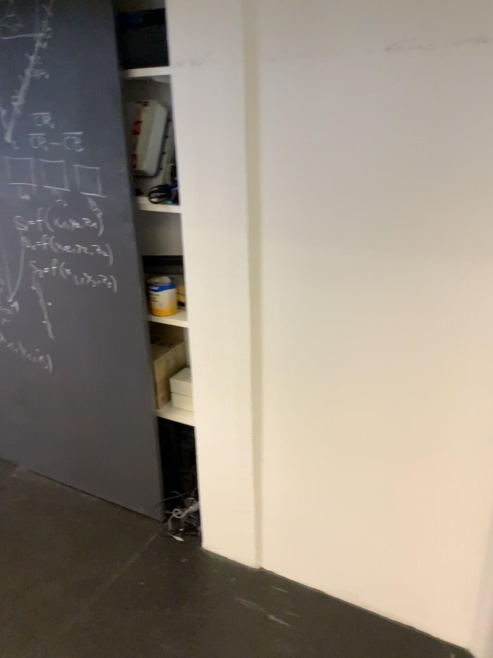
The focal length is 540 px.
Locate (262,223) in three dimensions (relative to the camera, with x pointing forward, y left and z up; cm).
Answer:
(151, -5, 27)

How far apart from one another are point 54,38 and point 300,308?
1126mm

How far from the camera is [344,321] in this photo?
4.90 ft

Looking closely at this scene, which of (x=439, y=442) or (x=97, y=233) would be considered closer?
(x=439, y=442)

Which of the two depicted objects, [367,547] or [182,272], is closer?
[367,547]

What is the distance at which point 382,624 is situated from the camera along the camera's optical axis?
5.69 feet

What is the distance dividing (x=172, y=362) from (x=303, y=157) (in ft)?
3.28

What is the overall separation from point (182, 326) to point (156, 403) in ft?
1.03

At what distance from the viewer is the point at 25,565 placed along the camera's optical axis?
2.00m

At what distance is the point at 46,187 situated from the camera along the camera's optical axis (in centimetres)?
190

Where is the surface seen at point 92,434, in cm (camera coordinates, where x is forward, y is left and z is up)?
(225, 63, -46)

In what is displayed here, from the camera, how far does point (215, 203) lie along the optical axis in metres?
1.54

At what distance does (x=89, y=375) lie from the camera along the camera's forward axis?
212cm

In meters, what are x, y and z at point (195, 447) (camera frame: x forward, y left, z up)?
(1.91, 0.18, -0.44)

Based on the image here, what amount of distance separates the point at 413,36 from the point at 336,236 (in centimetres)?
48

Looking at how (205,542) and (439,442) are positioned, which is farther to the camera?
(205,542)

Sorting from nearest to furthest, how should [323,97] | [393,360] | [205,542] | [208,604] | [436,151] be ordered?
1. [436,151]
2. [323,97]
3. [393,360]
4. [208,604]
5. [205,542]

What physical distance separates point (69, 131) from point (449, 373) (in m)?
1.38

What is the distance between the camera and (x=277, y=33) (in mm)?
1318

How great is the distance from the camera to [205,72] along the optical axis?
4.65 ft

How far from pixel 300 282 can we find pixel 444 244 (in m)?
0.40

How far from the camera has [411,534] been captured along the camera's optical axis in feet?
5.30

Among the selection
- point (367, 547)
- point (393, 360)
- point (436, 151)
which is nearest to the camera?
point (436, 151)
